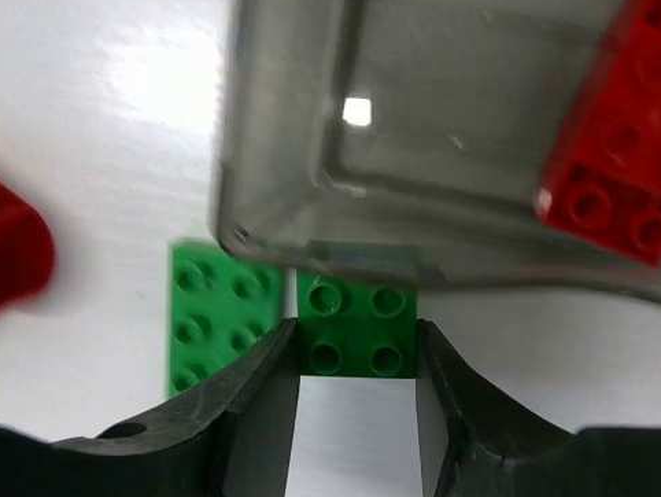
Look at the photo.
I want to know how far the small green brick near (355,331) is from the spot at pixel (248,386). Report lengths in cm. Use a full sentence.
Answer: A string stretched from the small green brick near (355,331) to the spot at pixel (248,386) would measure 4.6cm.
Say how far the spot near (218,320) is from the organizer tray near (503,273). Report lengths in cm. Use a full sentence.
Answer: Measured in 3D, the distance from the spot near (218,320) to the organizer tray near (503,273) is 8.2cm.
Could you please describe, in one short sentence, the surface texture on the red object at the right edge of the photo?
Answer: Its surface has raised round studs.
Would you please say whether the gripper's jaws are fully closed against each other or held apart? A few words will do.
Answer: Held apart
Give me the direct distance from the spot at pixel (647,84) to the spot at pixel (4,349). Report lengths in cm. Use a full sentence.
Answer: The straight-line distance between the spot at pixel (647,84) and the spot at pixel (4,349) is 19.9cm.
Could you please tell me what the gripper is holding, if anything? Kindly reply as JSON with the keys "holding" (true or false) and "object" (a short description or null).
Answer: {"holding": true, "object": "green toy brick"}
